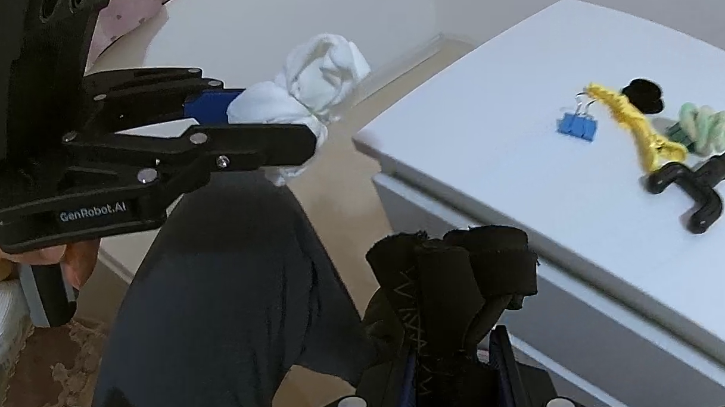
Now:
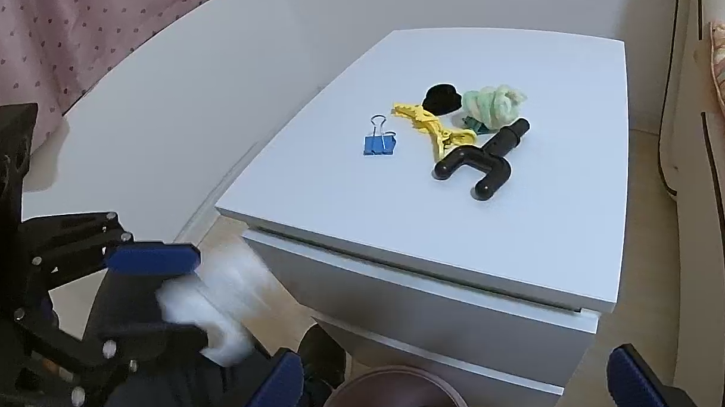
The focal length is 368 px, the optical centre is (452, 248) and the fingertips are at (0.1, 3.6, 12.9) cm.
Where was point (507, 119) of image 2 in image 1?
[720, 147]
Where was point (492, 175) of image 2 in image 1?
[707, 208]
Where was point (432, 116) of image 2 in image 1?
[639, 114]
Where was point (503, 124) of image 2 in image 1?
[715, 152]
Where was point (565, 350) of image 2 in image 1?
[696, 399]
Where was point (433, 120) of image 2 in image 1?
[641, 119]
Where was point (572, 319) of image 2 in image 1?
out of view
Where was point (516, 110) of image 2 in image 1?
out of view
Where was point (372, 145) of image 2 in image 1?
[571, 125]
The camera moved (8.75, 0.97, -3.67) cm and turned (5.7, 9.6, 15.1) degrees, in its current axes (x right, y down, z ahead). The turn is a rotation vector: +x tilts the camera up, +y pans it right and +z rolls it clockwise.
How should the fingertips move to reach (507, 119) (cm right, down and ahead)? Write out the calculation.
Same point in image 1: (720, 147)
Lens distortion: too large to triangulate
Estimated depth ≈ 27.4 cm
Right of the camera ≈ 4.3 cm
Down from the camera ≈ -10.2 cm
Offset = (right, down, depth) − fingertips = (4.3, -10.2, 27.4) − (0.1, 3.6, 12.9) = (4.2, -13.8, 14.5) cm
Between the fingers? no
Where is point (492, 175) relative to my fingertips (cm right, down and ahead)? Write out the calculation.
Same point in image 1: (707, 208)
Lens distortion: too large to triangulate
Estimated depth ≈ 24.7 cm
Right of the camera = (x − centre x) × depth / focal length = (492 − 452) × 24.7 / 368 = 2.7 cm
Down from the camera = (y − centre y) × depth / focal length = (175 − 248) × 24.7 / 368 = -4.9 cm
Offset = (right, down, depth) − fingertips = (2.7, -4.9, 24.7) − (0.1, 3.6, 12.9) = (2.6, -8.5, 11.8) cm
Between the fingers? no
